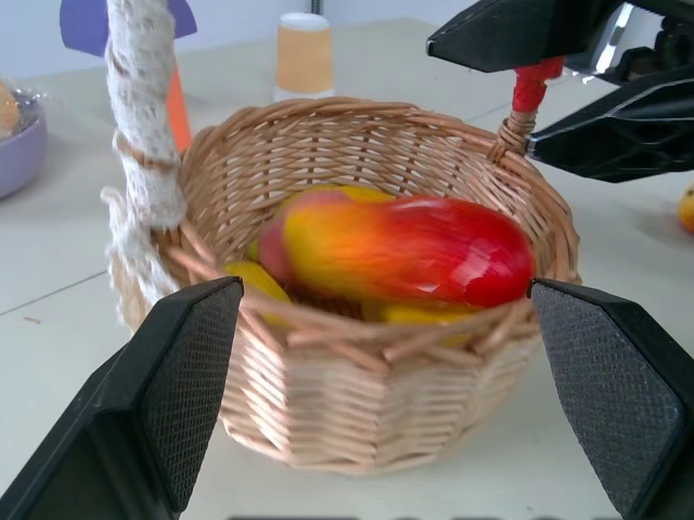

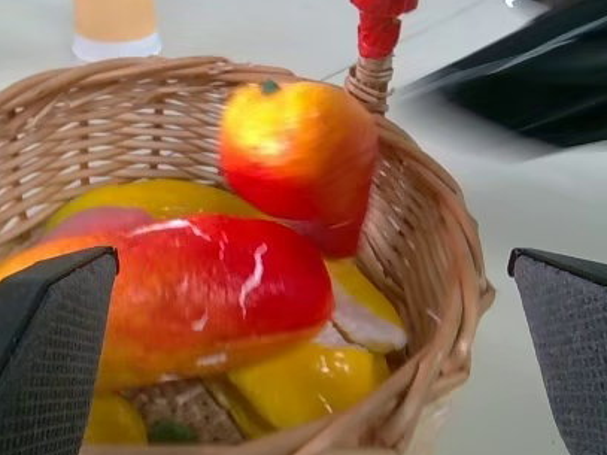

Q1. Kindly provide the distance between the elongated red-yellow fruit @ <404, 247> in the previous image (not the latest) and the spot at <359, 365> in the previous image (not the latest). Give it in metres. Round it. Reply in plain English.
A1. Close to 0.06 m.

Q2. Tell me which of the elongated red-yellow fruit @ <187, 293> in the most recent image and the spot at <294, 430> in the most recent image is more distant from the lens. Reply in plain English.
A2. The farther one is the elongated red-yellow fruit @ <187, 293> in the most recent image.

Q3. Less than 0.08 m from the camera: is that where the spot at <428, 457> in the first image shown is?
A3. nope

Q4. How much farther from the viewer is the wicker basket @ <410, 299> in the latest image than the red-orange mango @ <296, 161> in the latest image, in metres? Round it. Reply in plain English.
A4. The wicker basket @ <410, 299> in the latest image is 0.04 m farther back.

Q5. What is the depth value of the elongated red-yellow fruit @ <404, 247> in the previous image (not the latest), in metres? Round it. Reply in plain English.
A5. About 0.18 m from the camera.

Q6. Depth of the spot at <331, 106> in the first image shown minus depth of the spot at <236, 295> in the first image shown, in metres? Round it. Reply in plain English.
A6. 0.15 m behind.

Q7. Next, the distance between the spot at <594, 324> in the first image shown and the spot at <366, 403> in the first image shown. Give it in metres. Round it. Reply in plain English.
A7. It comes to 0.09 m.

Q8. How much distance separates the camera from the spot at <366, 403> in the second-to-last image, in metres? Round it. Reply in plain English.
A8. Roughly 0.15 m from the viewpoint.

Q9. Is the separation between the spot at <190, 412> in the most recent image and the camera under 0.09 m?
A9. nope

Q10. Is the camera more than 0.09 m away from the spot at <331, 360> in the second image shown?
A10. yep

